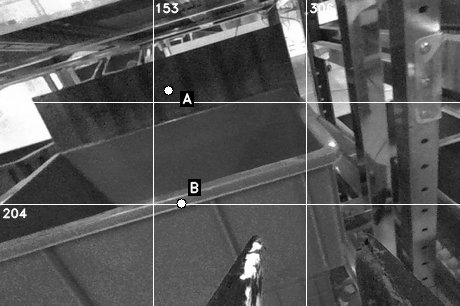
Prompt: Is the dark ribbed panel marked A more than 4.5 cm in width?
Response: yes

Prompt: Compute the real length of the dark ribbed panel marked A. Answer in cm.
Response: around 47.6 cm

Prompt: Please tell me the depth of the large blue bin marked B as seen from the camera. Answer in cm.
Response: around 36.1 cm

